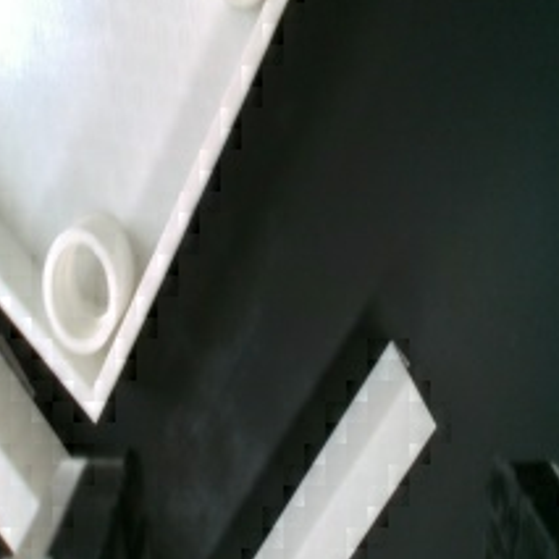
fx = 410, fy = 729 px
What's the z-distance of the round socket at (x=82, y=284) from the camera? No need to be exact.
Approx. 21 cm
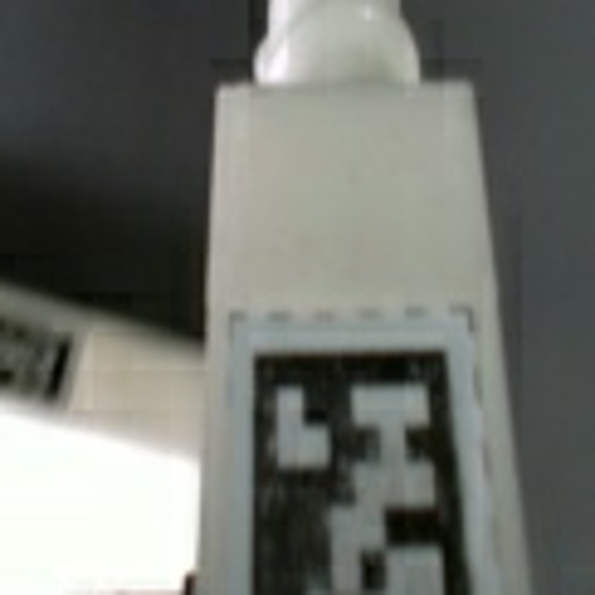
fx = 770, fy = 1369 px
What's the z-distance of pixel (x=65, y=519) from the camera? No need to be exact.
Approx. 19 cm
